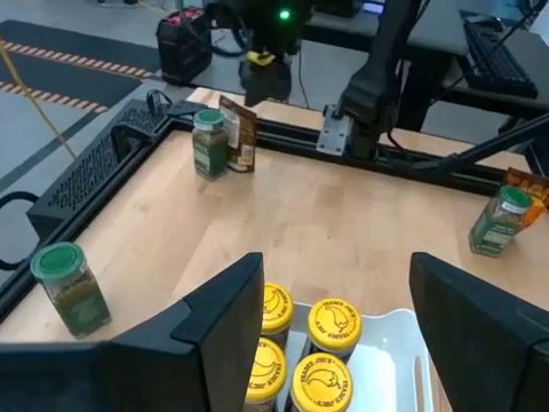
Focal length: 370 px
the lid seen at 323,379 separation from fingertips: 0.216 m
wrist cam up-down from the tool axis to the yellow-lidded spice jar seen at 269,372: 0.163 m down
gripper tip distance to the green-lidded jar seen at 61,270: 0.330 m
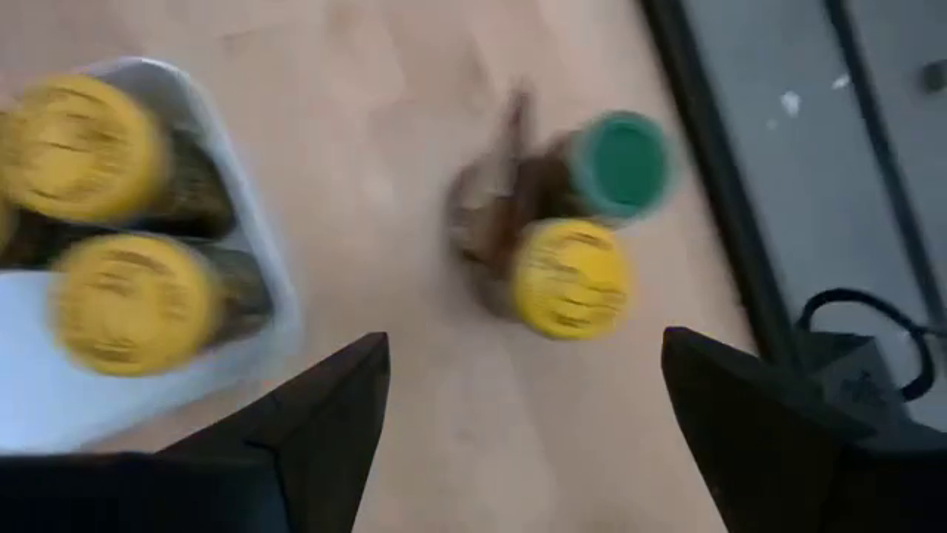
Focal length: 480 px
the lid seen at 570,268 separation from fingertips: 0.078 m
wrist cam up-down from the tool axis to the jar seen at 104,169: 0.032 m up
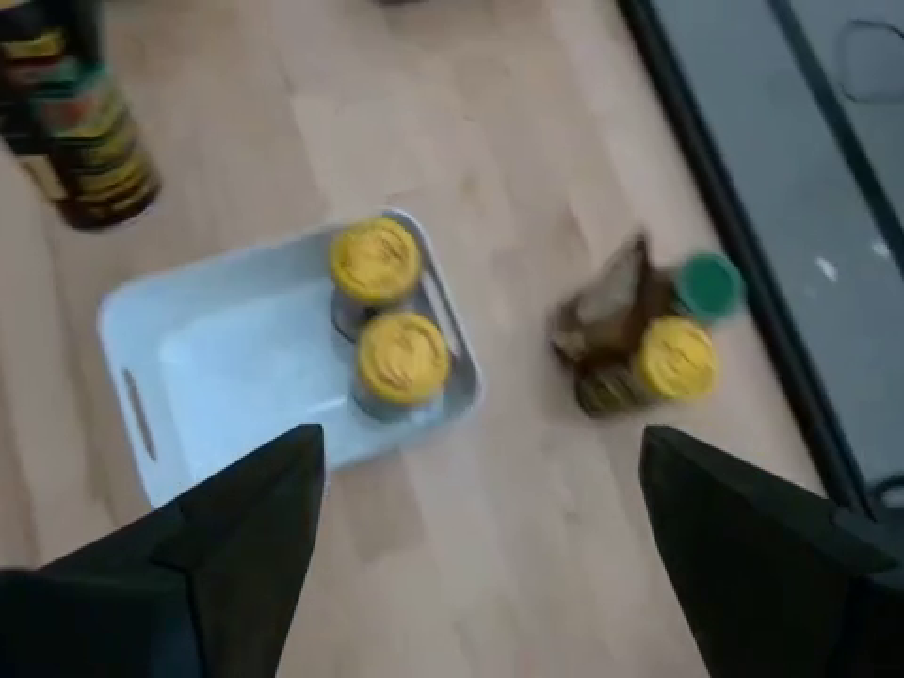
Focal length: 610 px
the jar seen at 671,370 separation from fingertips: 0.268 m
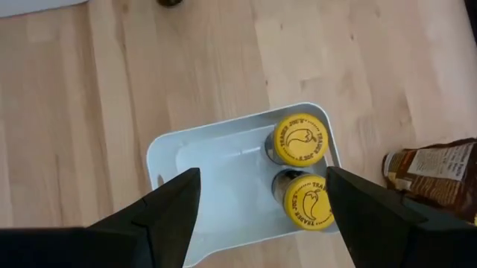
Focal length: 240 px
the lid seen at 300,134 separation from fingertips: 0.118 m
